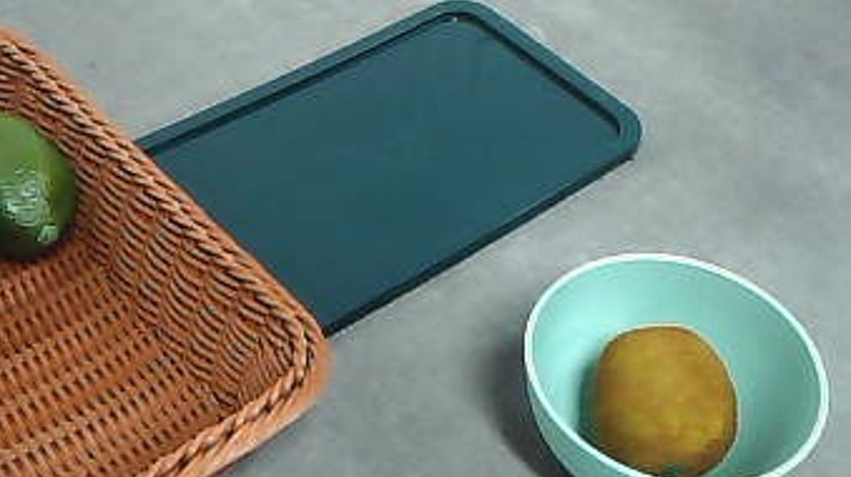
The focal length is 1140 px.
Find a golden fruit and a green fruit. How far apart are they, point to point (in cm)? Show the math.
Golden fruit: pixel (661, 397), depth ≈ 46.0 cm
Green fruit: pixel (6, 179), depth ≈ 50.6 cm
Difference across the image ≈ 29.3 cm
Depth difference = 50.6 - 46.0 = 4.6 cm
Straight-line distance = √(difference across the image² + depth difference²) = √(29.3² + 4.6²) = 29.7 cm
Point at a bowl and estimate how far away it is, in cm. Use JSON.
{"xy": [561, 335], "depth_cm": 49.6}
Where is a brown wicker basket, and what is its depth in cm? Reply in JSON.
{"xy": [111, 357], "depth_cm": 50.8}
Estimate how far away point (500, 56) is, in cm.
67.7
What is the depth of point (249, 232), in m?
0.57
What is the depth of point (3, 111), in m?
0.57
